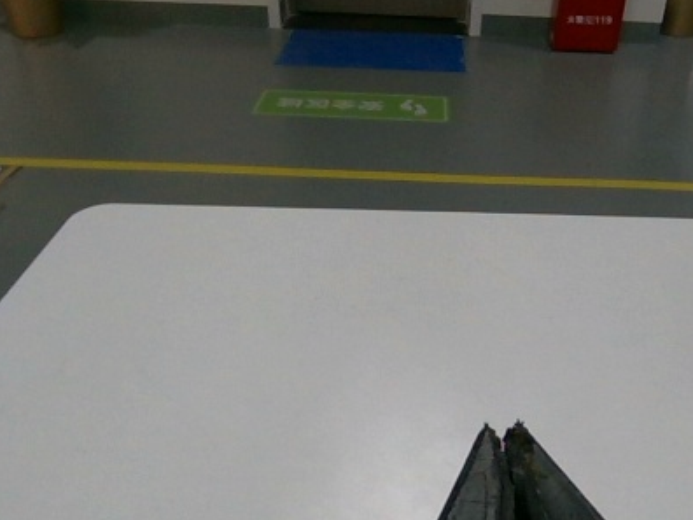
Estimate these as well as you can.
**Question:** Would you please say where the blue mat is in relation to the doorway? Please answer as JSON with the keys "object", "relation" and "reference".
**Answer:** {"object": "blue mat", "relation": "on the floor in front of", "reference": "doorway"}

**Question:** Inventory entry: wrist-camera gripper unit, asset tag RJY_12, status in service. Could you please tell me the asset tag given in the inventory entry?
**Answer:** The asset tag is RJY_12.

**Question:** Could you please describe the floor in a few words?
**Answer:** Smooth grey floor with a yellow line

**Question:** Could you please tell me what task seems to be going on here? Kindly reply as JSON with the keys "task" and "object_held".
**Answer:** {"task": "none apparent; the gripper is idle over an empty surface", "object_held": null}

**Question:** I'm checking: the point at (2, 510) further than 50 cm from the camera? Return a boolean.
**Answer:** false

